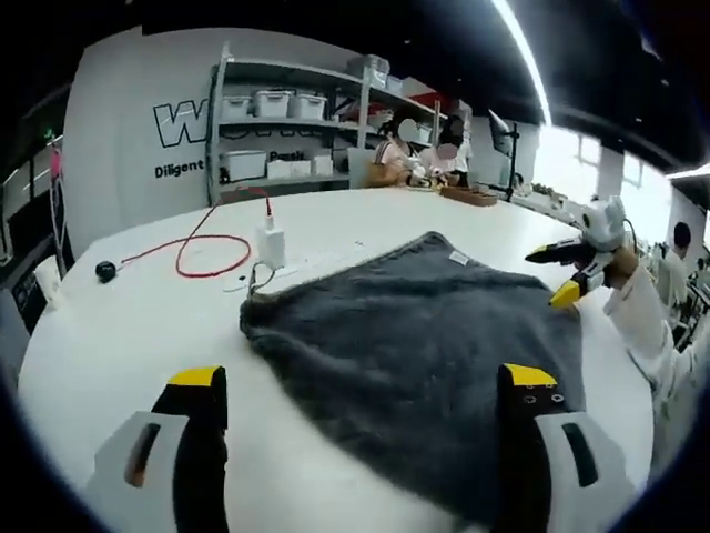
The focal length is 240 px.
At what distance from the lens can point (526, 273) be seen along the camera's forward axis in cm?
32.5

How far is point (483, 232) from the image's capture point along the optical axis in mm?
544

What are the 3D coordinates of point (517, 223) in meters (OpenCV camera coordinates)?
(0.484, -0.133, 0.599)

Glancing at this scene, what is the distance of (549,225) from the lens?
0.556 metres

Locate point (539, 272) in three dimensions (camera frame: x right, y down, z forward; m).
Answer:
(0.309, 0.010, 0.319)

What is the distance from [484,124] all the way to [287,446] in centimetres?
398.4

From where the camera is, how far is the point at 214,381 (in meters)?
0.082

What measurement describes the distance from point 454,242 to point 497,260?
0.402 feet

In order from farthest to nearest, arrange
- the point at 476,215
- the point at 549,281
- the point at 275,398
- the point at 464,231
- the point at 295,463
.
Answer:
the point at 476,215, the point at 464,231, the point at 549,281, the point at 275,398, the point at 295,463

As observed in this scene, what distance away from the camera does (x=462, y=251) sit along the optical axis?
442 mm

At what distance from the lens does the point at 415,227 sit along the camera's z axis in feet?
2.027

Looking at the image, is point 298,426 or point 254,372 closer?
point 298,426

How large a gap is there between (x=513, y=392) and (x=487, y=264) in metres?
0.351

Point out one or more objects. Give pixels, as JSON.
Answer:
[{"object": "white charger", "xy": [272, 242]}, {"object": "red cable", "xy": [205, 253]}, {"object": "grey towel", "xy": [433, 355]}, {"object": "label", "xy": [459, 258]}, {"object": "white table", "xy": [133, 322]}]

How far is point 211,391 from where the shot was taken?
0.241ft

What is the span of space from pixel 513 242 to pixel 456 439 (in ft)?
1.557

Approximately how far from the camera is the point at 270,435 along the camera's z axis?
0.142m

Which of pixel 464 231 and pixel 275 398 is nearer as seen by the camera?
pixel 275 398
